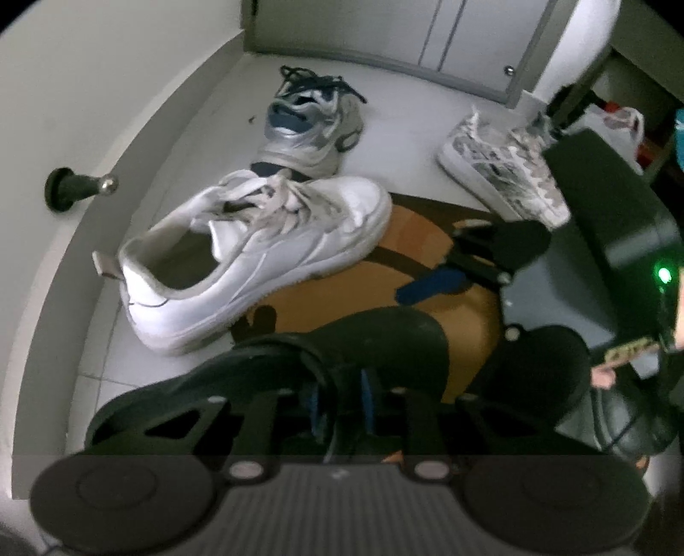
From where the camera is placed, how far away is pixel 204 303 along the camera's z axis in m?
0.210

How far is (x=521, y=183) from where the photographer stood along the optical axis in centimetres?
36.4

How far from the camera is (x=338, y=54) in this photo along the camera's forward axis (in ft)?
2.093

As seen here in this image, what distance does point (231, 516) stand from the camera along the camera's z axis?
44 mm

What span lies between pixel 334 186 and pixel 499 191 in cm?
25.4

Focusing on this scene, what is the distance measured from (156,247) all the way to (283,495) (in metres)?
0.236

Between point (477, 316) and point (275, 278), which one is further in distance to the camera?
point (477, 316)

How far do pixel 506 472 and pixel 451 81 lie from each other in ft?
3.017

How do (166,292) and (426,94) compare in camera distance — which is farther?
(426,94)

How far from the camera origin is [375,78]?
606 mm

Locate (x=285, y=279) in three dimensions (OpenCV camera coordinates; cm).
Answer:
(-4.6, -1.9, 28.0)

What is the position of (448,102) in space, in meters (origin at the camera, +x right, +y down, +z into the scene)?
(0.253, -0.458, 0.601)

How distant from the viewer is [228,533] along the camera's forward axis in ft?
0.130

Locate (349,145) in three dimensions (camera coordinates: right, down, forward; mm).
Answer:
(16, -224, 419)

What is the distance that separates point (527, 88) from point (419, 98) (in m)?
0.392

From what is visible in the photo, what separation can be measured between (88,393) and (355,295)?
28.8 centimetres

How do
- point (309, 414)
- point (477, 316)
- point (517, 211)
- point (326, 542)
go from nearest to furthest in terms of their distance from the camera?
point (326, 542), point (309, 414), point (477, 316), point (517, 211)

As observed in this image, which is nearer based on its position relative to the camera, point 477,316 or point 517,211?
point 477,316

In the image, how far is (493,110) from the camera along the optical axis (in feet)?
2.184

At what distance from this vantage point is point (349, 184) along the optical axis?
304 millimetres

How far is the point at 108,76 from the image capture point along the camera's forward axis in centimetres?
19.8

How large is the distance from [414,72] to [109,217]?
783 millimetres

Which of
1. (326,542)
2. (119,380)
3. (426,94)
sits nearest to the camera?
(326,542)
